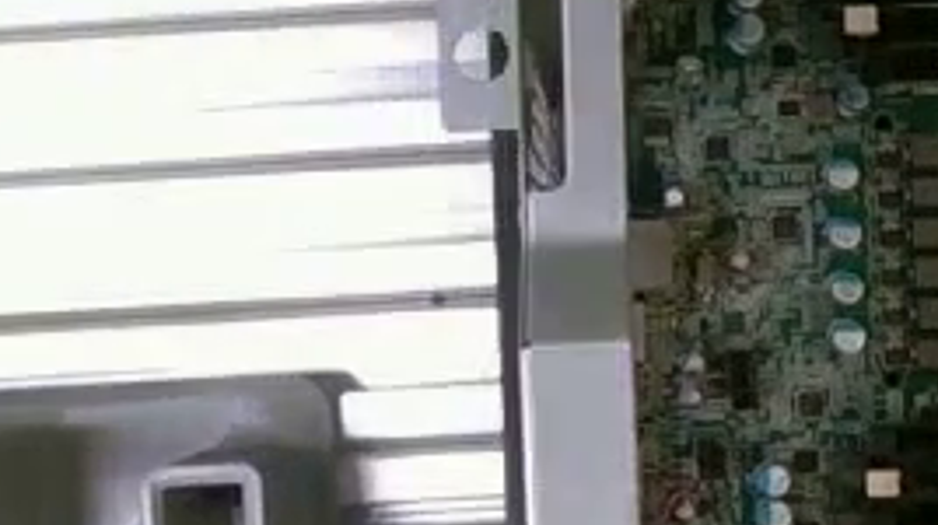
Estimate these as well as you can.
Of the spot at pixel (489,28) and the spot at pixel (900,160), the spot at pixel (900,160) is lower.
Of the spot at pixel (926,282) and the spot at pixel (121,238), the spot at pixel (926,282) is higher.
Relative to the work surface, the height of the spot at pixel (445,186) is 0.0 centimetres.
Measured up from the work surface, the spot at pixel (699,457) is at 1.8 centimetres.
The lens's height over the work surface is 37.5 centimetres.
